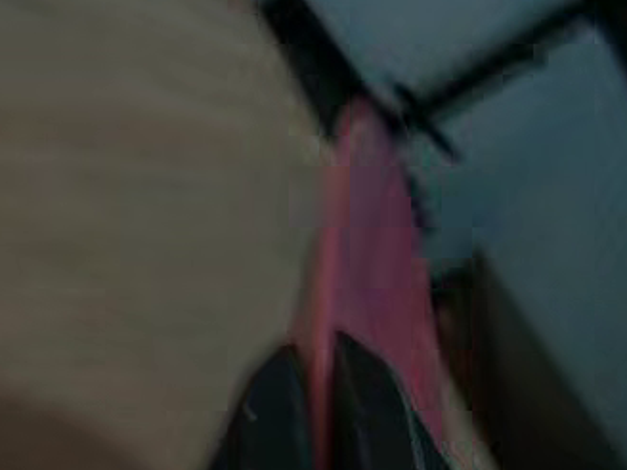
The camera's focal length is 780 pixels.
(1) What's the range from the camera to the spot at (x=98, y=184)? A rough figure will do.
Solution: around 36cm
(2) What's the range from the camera to the spot at (x=283, y=430)? A rough figure will do.
Solution: around 8cm
(3) What's the range from the camera to the spot at (x=362, y=356)? A rough figure will do.
Solution: around 9cm
(4) What's the range from the camera to the spot at (x=6, y=16)? A rough figure will do.
Solution: around 36cm
(5) What's the range from the camera to the spot at (x=8, y=27)? A rough figure will do.
Solution: around 35cm
